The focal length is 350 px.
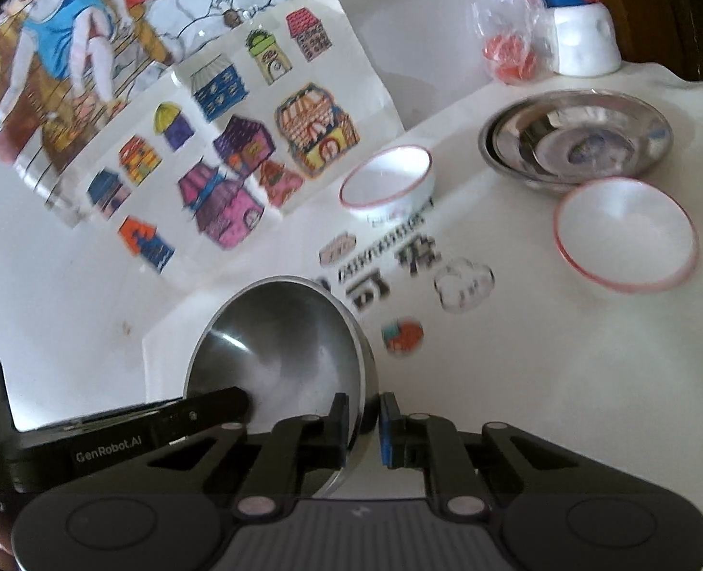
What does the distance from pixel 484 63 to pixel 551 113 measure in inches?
6.82

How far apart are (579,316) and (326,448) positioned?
0.163m

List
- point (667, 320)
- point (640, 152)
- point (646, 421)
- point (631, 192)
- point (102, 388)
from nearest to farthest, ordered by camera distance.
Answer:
point (646, 421) < point (667, 320) < point (631, 192) < point (640, 152) < point (102, 388)

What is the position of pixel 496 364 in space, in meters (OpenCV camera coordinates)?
(0.081, 0.043, 0.184)

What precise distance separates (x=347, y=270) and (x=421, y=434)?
21.6cm

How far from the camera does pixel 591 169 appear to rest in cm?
22.2

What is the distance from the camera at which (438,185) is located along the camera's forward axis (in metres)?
0.316

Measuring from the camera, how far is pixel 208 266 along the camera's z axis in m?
0.427

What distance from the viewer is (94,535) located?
1.37 inches

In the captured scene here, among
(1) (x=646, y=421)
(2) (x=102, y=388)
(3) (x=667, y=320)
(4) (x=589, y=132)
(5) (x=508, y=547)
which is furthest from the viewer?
(2) (x=102, y=388)

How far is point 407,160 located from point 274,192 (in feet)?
0.560

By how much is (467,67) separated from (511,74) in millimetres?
71

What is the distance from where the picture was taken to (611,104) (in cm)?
22.8

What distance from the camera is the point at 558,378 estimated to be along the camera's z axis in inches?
6.29

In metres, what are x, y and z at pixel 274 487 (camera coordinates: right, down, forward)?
(-0.015, 0.038, 0.059)

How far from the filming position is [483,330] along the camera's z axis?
202 mm

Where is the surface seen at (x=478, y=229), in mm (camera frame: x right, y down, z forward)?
(95, -43, 256)

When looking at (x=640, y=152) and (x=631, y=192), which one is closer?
(x=631, y=192)

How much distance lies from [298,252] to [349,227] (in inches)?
2.29

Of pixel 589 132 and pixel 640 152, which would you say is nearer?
pixel 640 152

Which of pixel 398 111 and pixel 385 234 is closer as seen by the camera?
pixel 385 234

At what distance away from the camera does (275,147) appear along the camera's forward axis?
1.256 feet

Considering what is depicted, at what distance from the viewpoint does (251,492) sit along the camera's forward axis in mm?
56
